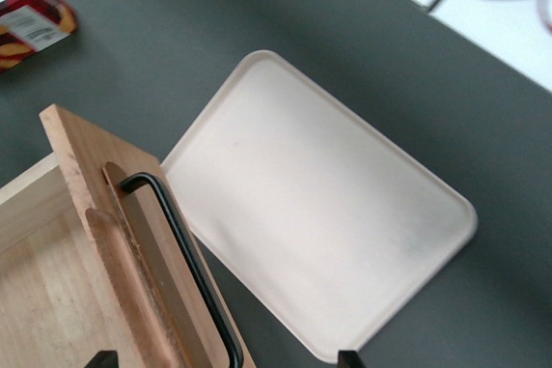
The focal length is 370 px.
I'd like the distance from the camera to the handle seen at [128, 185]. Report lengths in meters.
0.267 m

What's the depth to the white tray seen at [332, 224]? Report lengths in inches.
19.5 in

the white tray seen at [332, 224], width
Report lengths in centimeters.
27.1 cm

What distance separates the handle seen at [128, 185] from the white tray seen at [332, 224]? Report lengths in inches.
11.9 in

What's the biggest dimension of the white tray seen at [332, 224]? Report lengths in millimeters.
387 mm

